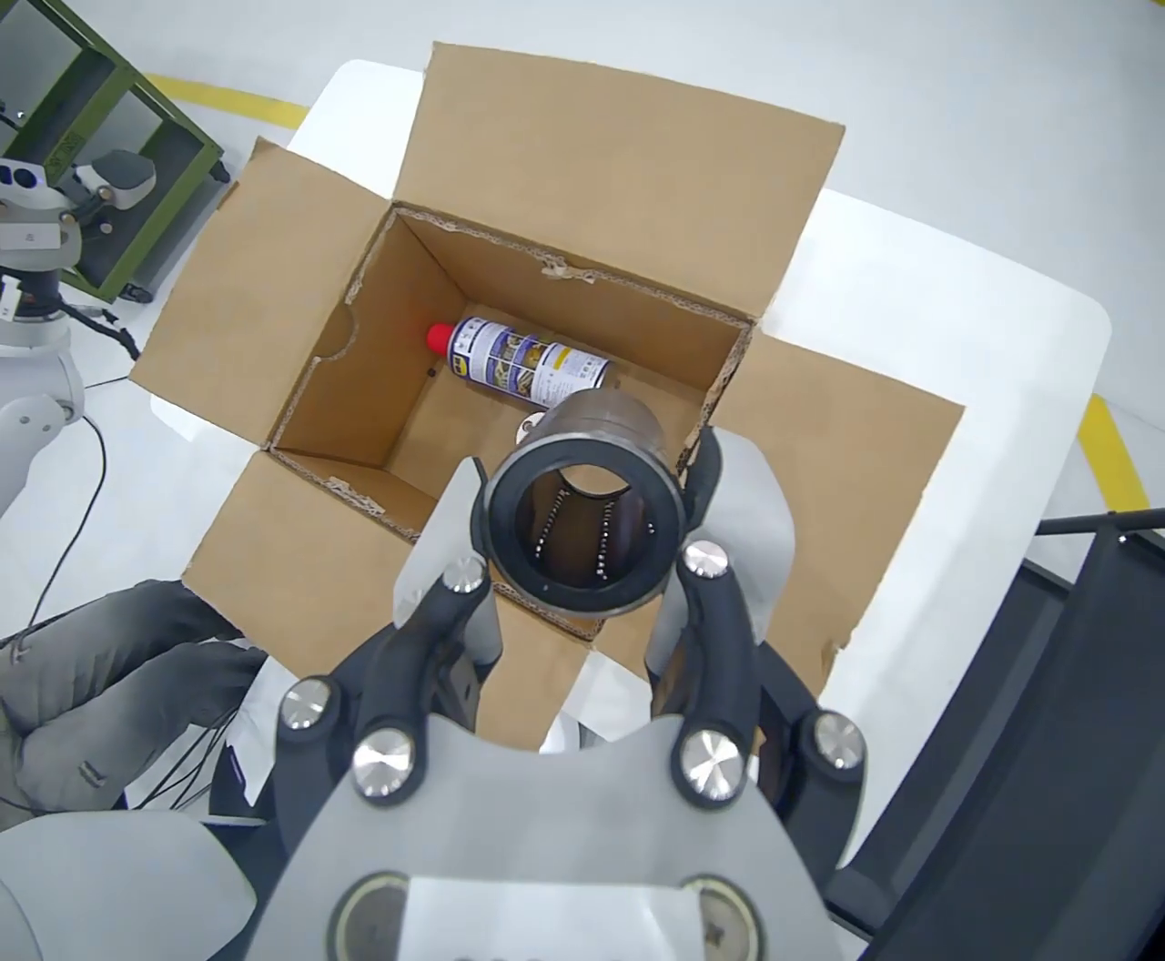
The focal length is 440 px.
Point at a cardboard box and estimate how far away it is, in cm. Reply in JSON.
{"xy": [633, 218], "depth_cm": 30.0}
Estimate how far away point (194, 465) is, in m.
1.263
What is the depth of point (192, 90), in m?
1.661
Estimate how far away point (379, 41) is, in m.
1.466
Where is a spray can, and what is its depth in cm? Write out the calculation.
Location: (483, 351)
Edges: (506, 392), (524, 335)
Apparent span = sqrt((524 - 506)**2 + (392 - 335)**2) = 60 px
Physical span ~ 5.7 cm
Distance = focal length * physical span / apparent span = 440 * 5.7 / 60 = 41.8 cm
